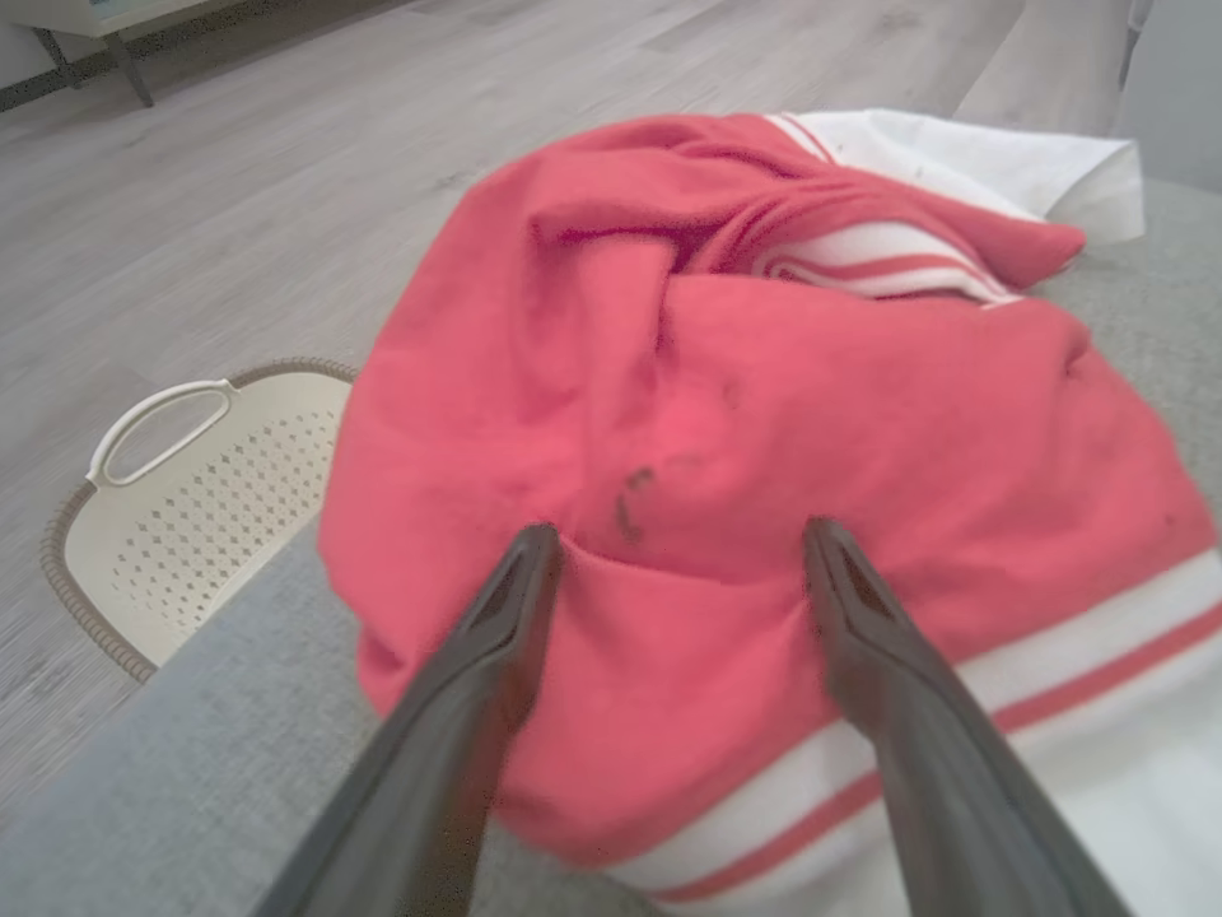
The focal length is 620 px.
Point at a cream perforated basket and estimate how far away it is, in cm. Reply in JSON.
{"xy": [196, 497], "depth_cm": 49.3}
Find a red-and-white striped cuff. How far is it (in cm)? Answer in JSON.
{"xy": [1074, 650], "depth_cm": 8.6}
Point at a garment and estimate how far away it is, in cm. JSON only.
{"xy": [758, 419], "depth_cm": 9.8}
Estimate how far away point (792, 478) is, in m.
0.10
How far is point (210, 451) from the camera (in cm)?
49.7
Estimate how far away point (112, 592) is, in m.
0.41
